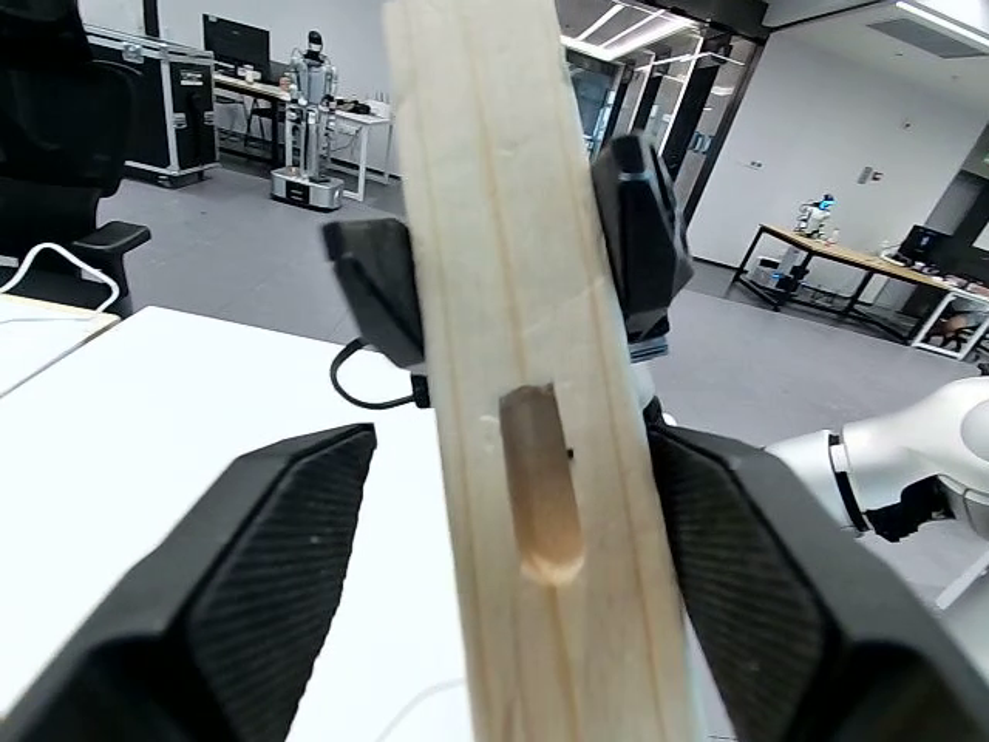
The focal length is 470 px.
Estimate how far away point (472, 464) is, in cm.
8.4
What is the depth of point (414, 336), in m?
0.091
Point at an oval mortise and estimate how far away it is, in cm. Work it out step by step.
Position in the image: (527, 418)
Endpoints: (525, 386), (556, 585)
Apparent span = √((556 − 525)² + (585 − 386)²) = 201 px
Actual span ≈ 3.5 cm
Distance from the camera = focal length × actual span ÷ apparent span = 470 × 3.5 ÷ 201 = 8.2 cm
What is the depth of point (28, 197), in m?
1.111
